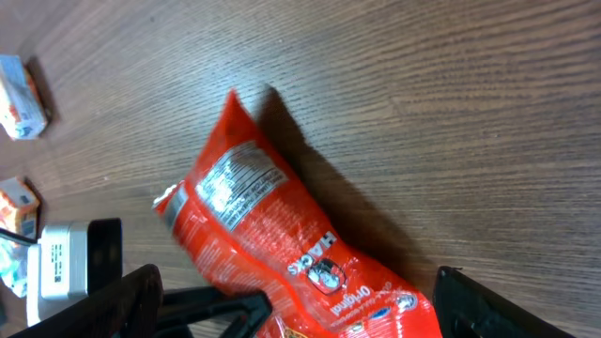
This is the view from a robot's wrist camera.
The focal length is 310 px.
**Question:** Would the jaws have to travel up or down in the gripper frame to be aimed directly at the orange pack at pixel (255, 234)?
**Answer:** down

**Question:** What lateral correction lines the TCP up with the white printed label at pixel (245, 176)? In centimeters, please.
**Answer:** 2.7 to the left

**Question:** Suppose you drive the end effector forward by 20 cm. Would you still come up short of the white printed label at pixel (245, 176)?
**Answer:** no

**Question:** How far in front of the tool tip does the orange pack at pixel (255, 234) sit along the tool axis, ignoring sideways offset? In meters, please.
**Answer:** 0.054

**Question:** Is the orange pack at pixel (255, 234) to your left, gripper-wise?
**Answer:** yes

